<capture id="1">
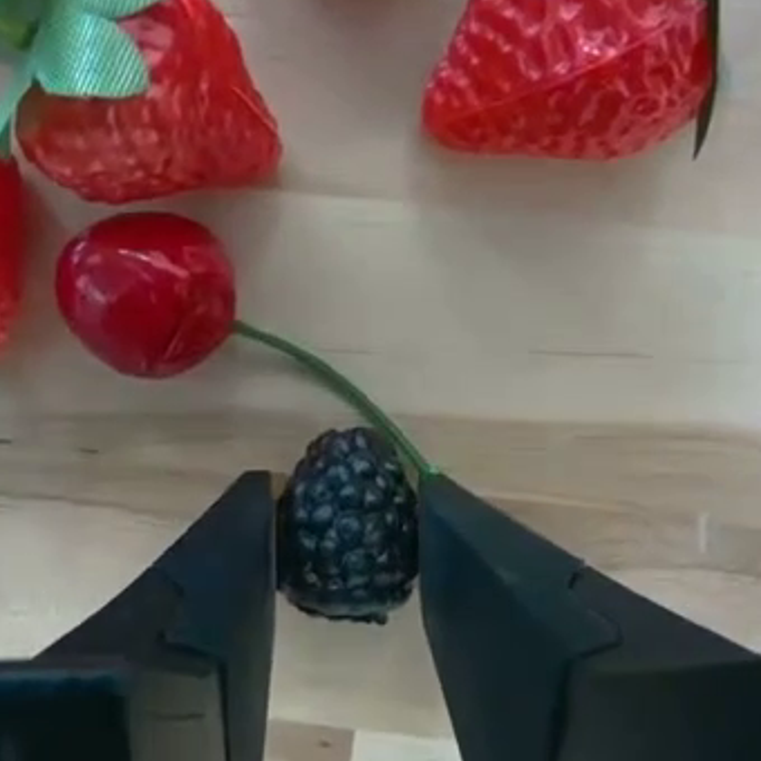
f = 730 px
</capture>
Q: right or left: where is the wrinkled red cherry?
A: left
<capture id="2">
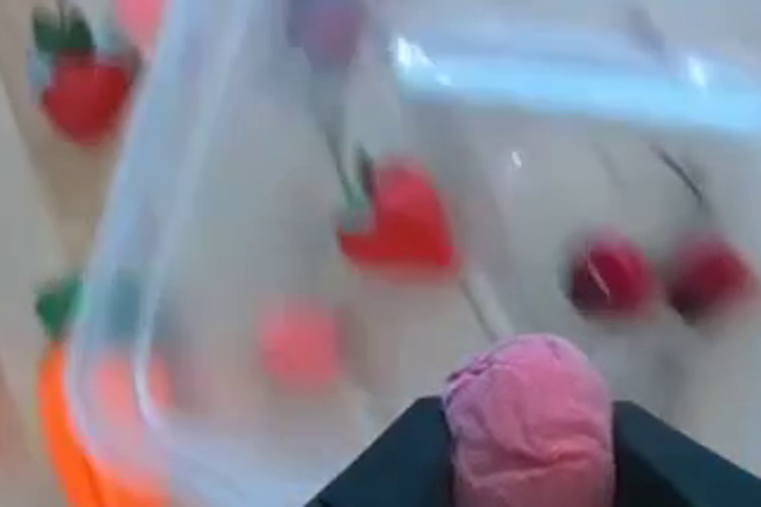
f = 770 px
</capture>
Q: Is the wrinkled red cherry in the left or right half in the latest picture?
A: right
